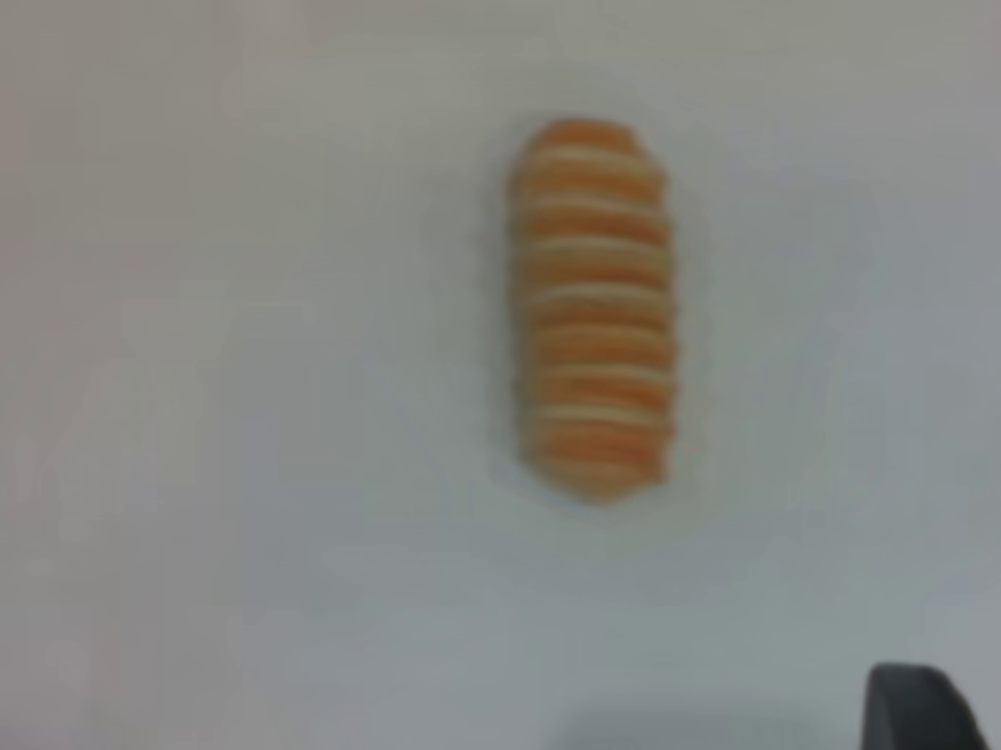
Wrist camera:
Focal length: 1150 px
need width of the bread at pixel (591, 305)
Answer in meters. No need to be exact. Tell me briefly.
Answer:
The estimated width of the bread at pixel (591, 305) is 0.06 m.
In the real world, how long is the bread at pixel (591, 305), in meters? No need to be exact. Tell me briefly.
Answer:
The length of the bread at pixel (591, 305) is about 0.15 m.
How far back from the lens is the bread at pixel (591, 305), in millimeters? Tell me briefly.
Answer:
In camera coordinates, the bread at pixel (591, 305) has a depth of 419 mm.
